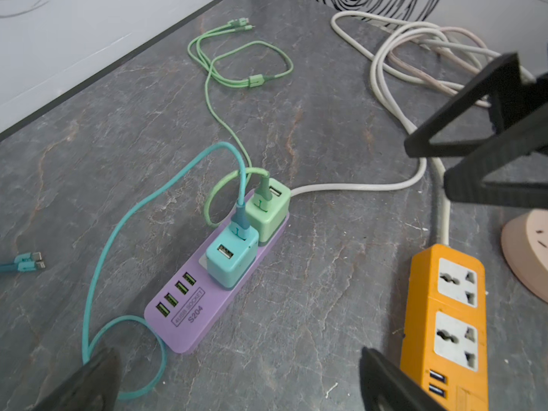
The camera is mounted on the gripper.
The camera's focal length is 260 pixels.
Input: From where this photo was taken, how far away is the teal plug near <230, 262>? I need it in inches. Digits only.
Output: 7.3
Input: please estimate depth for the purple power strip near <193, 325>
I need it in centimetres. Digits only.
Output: 19.9
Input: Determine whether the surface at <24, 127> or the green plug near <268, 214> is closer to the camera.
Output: green plug near <268, 214>
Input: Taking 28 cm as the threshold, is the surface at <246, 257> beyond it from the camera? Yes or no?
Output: no
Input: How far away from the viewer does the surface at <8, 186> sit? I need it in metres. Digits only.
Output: 0.254
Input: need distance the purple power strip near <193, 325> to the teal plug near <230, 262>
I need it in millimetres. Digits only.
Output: 64
